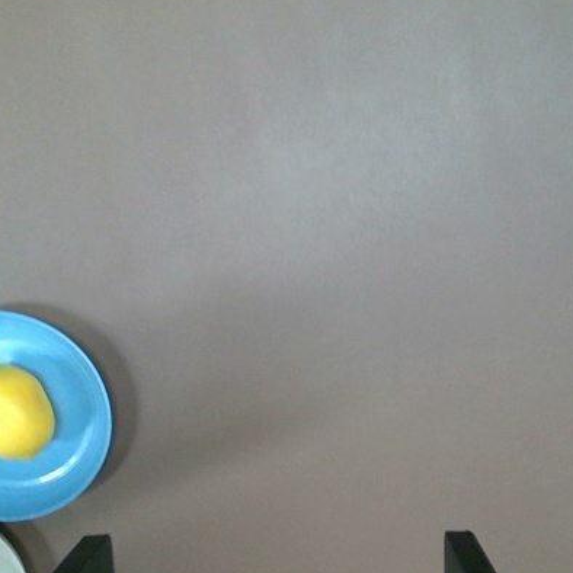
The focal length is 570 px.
The lateral offset of the lemon from the gripper fingertips is 24.3 cm left.
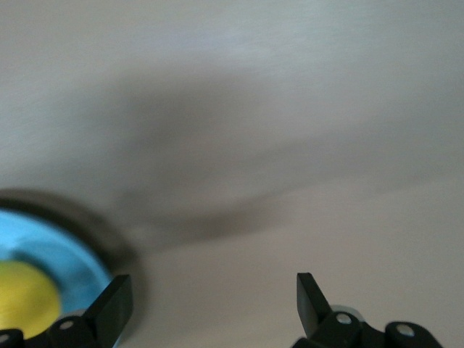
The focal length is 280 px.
The lateral offset of the yellow lemon from the gripper fingertips is 15.2 cm left.
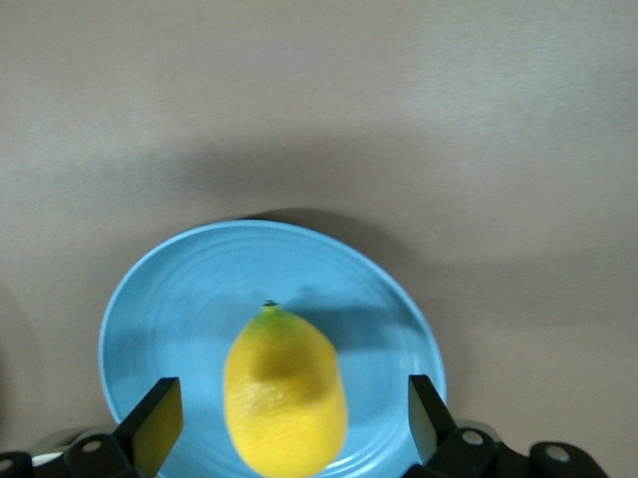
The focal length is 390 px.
The lateral offset of the lemon from the gripper fingertips is 0.6 cm left.
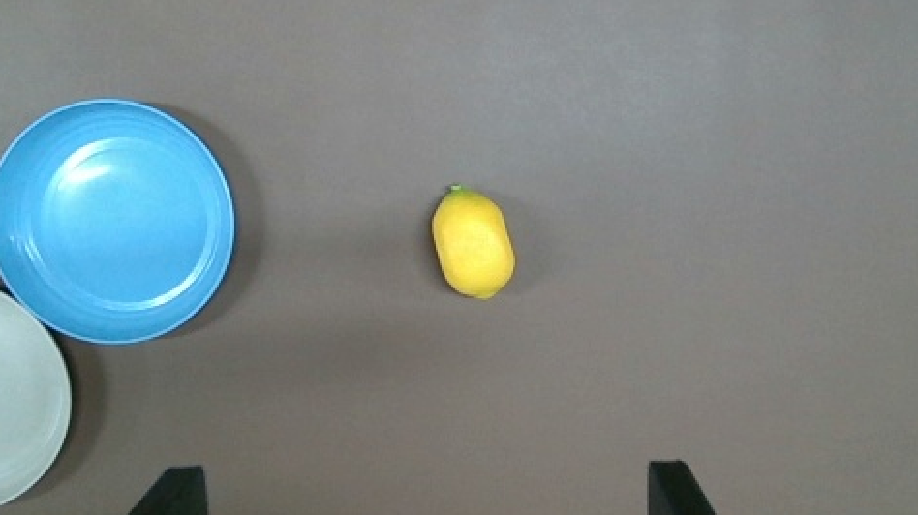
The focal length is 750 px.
The lateral offset of the lemon from the gripper fingertips is 0.6 cm right.
